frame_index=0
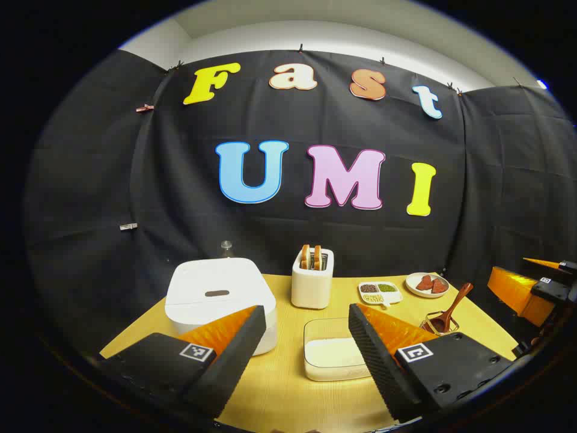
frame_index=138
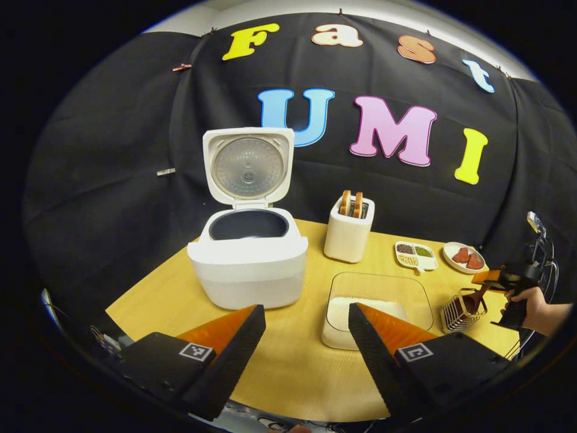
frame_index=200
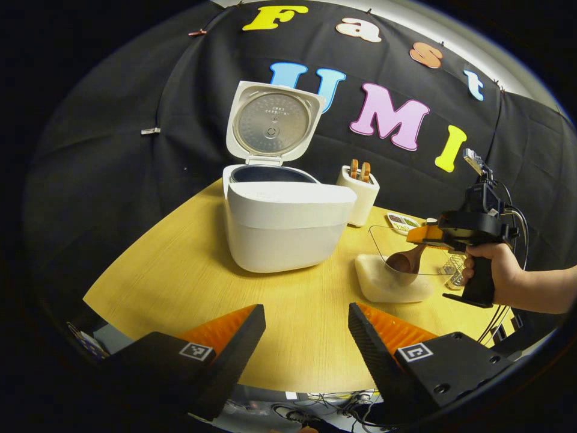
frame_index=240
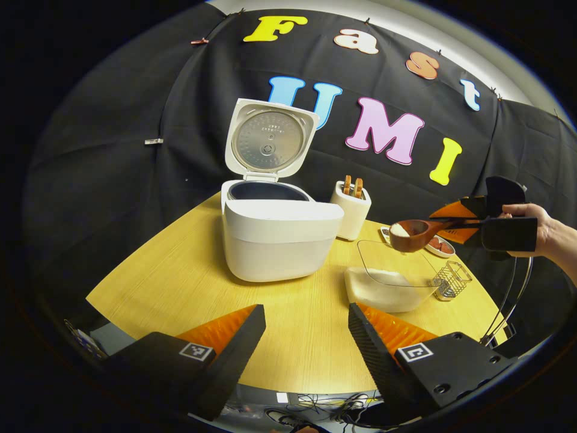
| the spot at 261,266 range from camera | 0.335 meters |
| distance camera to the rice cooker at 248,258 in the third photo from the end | 0.295 meters |
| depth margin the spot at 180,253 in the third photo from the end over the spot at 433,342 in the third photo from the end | 0.502 meters |
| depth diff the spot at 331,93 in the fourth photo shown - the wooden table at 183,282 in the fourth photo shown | 0.326 meters |
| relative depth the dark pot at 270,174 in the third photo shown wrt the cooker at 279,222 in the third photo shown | 0.212 meters |
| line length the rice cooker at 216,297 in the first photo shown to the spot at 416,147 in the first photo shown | 0.971 meters |
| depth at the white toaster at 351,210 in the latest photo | 0.561 meters |
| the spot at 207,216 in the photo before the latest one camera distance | 0.504 meters |
